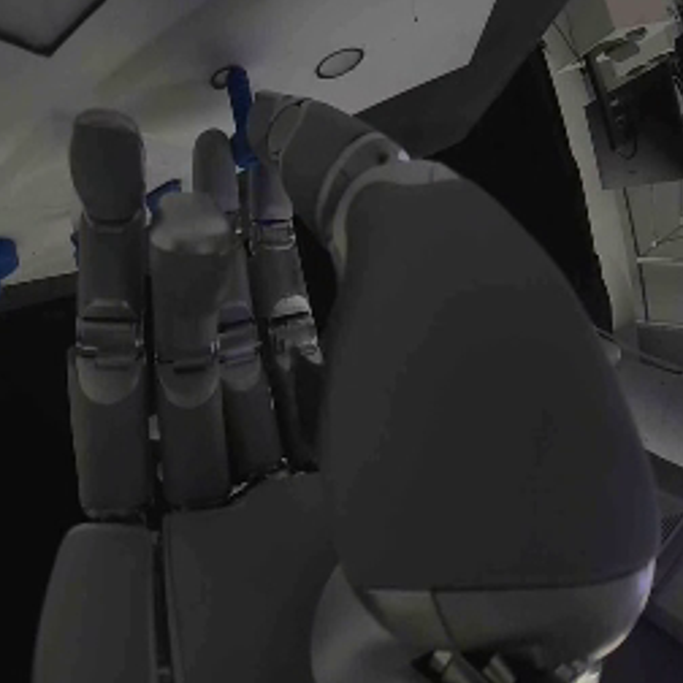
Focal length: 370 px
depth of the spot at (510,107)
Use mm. Approximately 1157 mm.
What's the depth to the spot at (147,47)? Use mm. Approximately 81 mm.
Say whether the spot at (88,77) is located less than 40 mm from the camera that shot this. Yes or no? No.
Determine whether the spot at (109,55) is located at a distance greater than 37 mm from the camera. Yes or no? Yes.
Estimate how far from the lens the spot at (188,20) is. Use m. Approximately 0.077 m.
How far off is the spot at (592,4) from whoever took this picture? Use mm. Approximately 913 mm.
